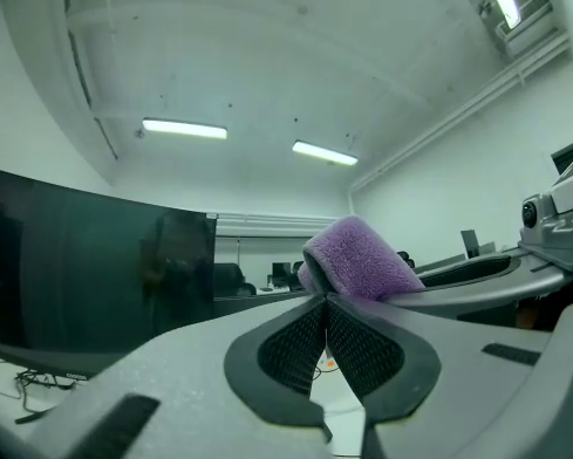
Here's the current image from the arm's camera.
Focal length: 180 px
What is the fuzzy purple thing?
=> It looks like a folded, fluffy cloth or towel.
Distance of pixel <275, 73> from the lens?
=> Along the camera's viewing axis, pixel <275, 73> is 1.84 m out.
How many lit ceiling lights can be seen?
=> Three
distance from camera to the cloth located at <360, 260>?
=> From the viewpoint of this photo, the cloth located at <360, 260> is 0.10 m away.
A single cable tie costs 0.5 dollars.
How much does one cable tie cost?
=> 0.5 dollars
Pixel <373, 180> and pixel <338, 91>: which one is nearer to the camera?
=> Checking pixel <373, 180> against pixel <338, 91>, the one with less depth is pixel <338, 91>.
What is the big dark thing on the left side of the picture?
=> A large screen
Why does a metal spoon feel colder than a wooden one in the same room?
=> Metal conducts heat away from your hand faster than wood does.
